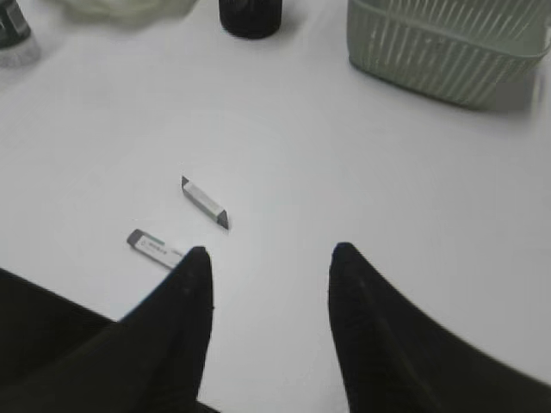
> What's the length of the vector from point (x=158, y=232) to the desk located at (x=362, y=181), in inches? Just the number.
7.6
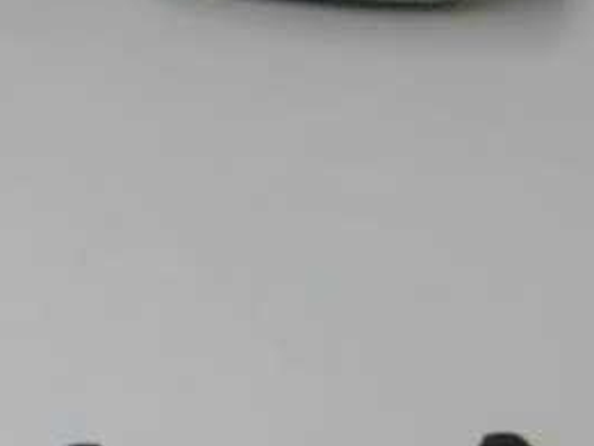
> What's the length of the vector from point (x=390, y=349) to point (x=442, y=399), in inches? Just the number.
1.1
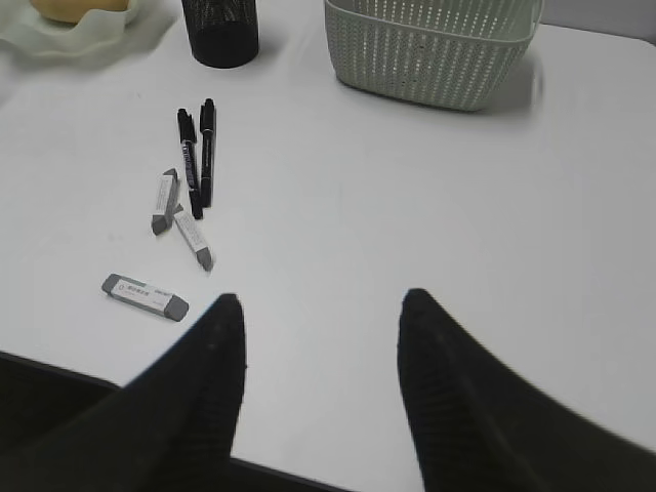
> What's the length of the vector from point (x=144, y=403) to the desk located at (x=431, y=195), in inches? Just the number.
15.4
